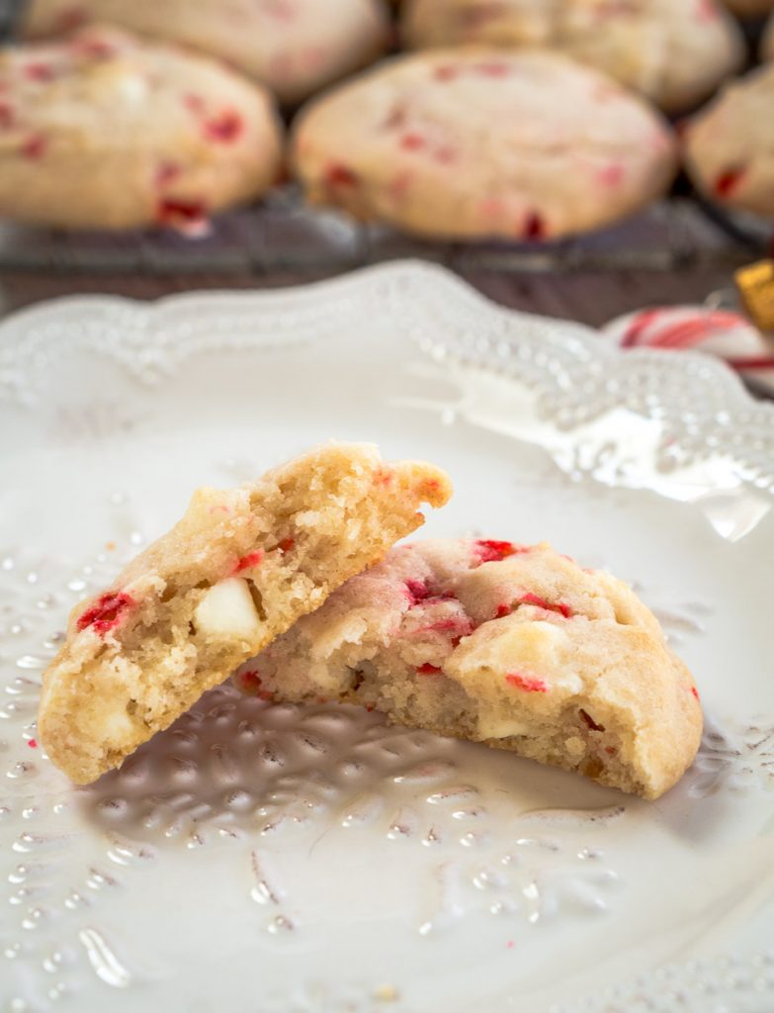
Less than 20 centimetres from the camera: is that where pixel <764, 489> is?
no
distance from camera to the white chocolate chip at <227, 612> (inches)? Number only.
9.6
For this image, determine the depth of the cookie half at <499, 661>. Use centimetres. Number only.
24.1
